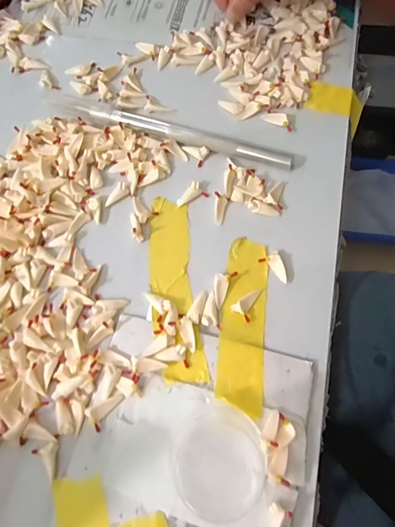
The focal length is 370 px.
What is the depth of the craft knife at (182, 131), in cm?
20.4
